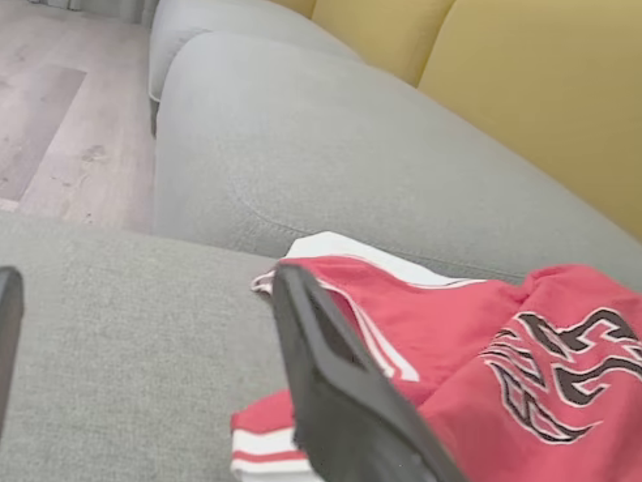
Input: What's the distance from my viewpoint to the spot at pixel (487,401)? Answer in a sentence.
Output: From where the picture was taken, the spot at pixel (487,401) is about 290 millimetres away.
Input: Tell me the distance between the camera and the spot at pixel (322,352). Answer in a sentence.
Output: In this image, the depth of the spot at pixel (322,352) is roughly 86 millimetres.
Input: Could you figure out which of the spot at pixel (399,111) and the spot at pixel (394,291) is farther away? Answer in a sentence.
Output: Of the spot at pixel (399,111) and the spot at pixel (394,291), the more remote from the camera is the spot at pixel (399,111).
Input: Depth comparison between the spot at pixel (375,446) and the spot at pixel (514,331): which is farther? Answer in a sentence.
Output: Of the spot at pixel (375,446) and the spot at pixel (514,331), the more distant from the viewpoint is the spot at pixel (514,331).
